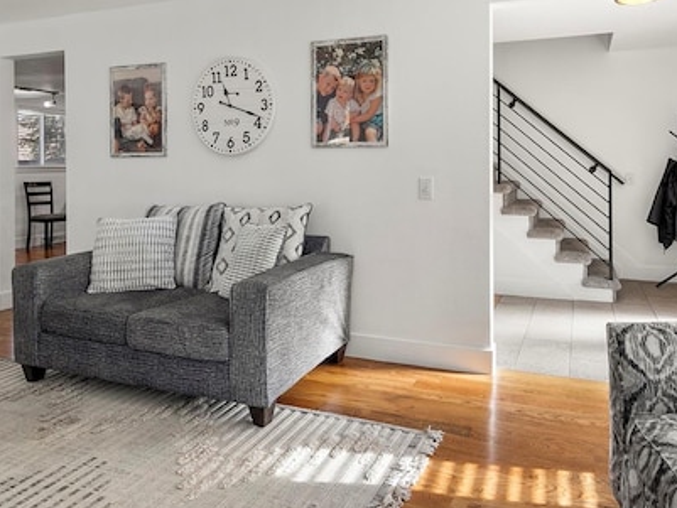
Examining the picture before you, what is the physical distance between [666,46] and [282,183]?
4.01 meters

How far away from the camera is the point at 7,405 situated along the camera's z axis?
2812mm

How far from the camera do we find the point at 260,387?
97.1 inches

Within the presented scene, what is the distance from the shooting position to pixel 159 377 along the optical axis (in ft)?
8.79

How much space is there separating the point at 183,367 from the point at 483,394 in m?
1.45

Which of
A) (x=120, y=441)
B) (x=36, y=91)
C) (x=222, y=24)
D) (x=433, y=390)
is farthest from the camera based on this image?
(x=36, y=91)

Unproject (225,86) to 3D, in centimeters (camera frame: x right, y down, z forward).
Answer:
(-71, -106, 365)

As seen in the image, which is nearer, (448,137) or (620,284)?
(448,137)

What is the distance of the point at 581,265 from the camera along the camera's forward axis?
482 centimetres

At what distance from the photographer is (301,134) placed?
3463 mm

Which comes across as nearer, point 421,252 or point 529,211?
point 421,252

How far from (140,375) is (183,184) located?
1.54 meters

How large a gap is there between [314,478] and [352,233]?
5.25 feet

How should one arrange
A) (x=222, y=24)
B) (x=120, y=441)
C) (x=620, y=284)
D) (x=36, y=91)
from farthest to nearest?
(x=36, y=91), (x=620, y=284), (x=222, y=24), (x=120, y=441)

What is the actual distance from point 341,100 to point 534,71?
124 inches

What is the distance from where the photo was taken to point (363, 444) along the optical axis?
2.34 metres

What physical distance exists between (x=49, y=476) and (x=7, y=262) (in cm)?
329

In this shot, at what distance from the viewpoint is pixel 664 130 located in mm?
5191

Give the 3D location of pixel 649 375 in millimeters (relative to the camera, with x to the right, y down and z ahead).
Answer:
(854, 334, 1502)

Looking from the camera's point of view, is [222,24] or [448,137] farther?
[222,24]

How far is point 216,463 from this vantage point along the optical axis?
87.4 inches

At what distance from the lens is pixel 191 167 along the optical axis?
3840mm

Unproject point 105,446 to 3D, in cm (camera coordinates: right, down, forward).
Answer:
(-92, 76, 238)
